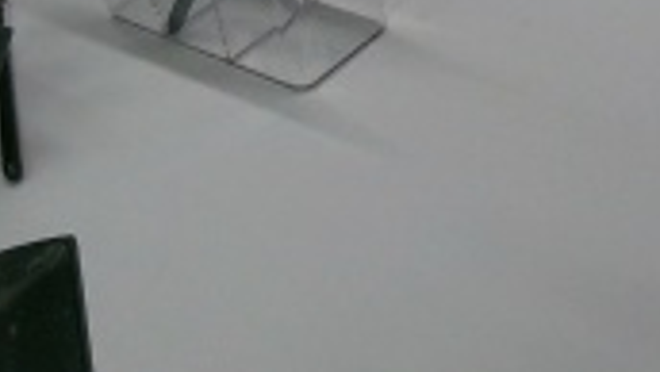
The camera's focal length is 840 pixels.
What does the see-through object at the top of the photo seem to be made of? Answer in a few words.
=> Clear plastic
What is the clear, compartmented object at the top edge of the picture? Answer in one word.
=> Container
Find the depth of the point seen at (5, 109).
=> 351 mm
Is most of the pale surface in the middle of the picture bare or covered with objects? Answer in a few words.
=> Mostly bare
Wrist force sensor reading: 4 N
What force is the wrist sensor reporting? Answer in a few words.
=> 4 N
What's the spatial distance between the spot at (320, 128) and the point seen at (5, 109)?
=> 131 mm
Farther one, the spot at (389, 90) or the spot at (508, 350)?
=> The spot at (389, 90)
